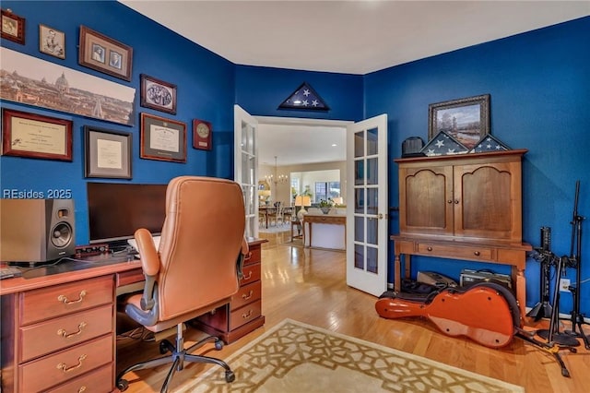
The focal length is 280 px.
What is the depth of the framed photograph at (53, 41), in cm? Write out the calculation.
Opposite edges: (39, 24), (64, 59)
Physical span ≈ 27.5 cm
Span in the image = √((64 - 39)² + (59 - 24)²) = 43 px
Depth = focal length · physical span / span in the image = 280 · 27.5 / 43 = 179.1 cm
